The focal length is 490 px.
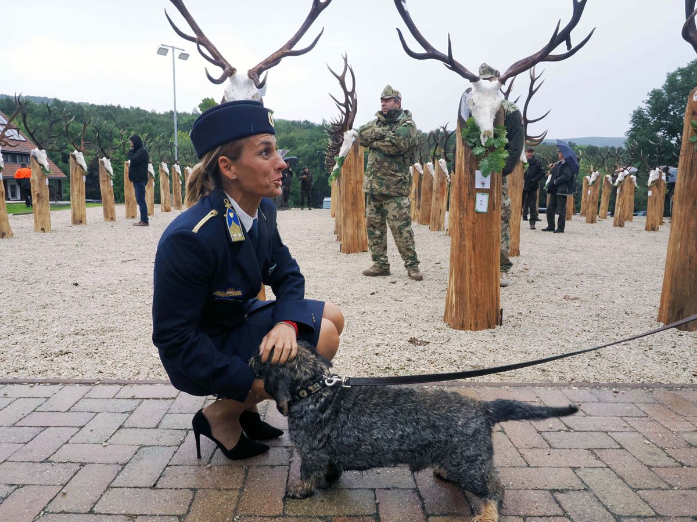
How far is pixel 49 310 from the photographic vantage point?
5.43 metres

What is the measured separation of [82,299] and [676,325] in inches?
237

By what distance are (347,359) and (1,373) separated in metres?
2.58

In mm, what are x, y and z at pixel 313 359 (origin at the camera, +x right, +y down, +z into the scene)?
(-152, 437, 2168)

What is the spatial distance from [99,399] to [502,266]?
17.7 ft

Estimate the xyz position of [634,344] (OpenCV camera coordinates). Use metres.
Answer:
(2.56, 0.75, 4.40)

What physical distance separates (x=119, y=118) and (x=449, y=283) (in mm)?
53424

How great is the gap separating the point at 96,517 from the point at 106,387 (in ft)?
4.75

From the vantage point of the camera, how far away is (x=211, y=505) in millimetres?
2145

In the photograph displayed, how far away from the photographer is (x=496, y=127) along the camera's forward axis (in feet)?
14.2

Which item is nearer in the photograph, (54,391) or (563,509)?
(563,509)

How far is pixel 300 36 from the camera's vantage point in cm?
469

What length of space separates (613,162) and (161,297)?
41.0 meters

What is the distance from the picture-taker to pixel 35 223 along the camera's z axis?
12.5 metres

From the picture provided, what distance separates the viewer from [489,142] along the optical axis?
426 cm

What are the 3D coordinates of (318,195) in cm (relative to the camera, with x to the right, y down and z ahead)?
(-227, -492, 3666)

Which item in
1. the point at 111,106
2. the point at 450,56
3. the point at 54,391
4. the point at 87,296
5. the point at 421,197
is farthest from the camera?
the point at 111,106

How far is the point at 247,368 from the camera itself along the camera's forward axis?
2.18 meters

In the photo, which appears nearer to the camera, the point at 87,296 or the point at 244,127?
the point at 244,127

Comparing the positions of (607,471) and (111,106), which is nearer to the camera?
(607,471)

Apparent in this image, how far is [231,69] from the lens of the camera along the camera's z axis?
14.4ft

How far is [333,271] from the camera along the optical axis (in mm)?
7871

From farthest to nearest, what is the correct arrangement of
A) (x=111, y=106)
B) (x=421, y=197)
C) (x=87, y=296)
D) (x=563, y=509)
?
(x=111, y=106), (x=421, y=197), (x=87, y=296), (x=563, y=509)
